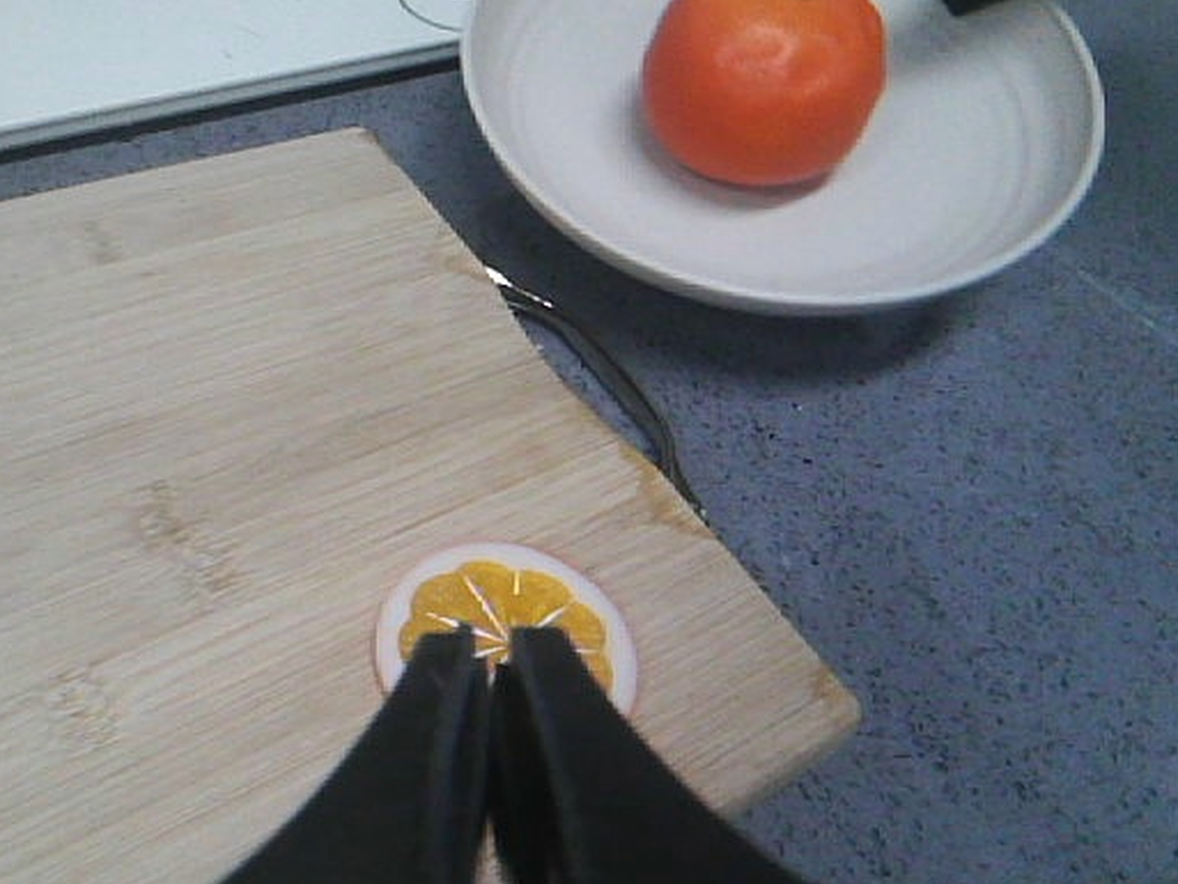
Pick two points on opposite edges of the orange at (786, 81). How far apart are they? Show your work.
True size: about 7.0 cm
Endpoints: (661, 19), (864, 120)
Size in the image = sqrt((864 - 661)^2 + (120 - 19)^2) = 227 px
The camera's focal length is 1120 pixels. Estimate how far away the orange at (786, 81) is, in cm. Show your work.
Depth = focal length * true size / size in the image = 1120 * 7.0 / 227 = 34.5 cm
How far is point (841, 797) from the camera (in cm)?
26.0
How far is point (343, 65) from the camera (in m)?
0.401
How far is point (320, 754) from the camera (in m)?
0.230
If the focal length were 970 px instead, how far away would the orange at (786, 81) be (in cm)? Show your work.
Depth = focal length * true size / size in the image = 970 * 7.0 / 227 = 29.9 cm
